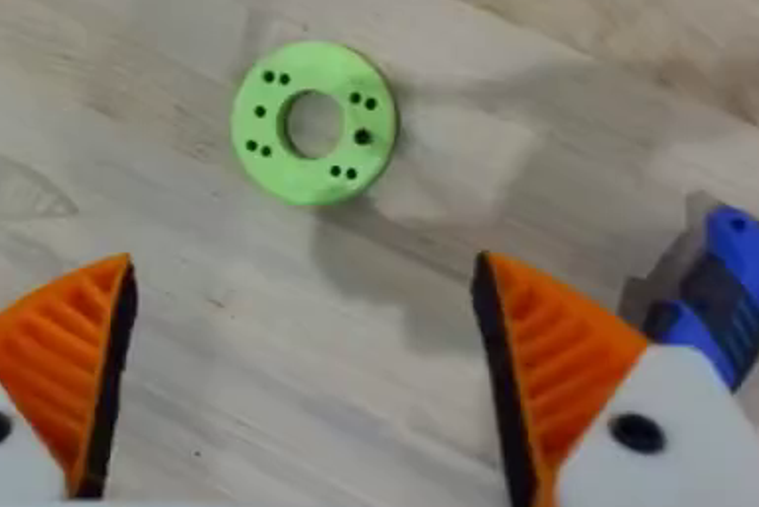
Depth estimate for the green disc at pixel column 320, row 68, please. Around 380 mm
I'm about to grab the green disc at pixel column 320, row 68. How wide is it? Around 88 mm
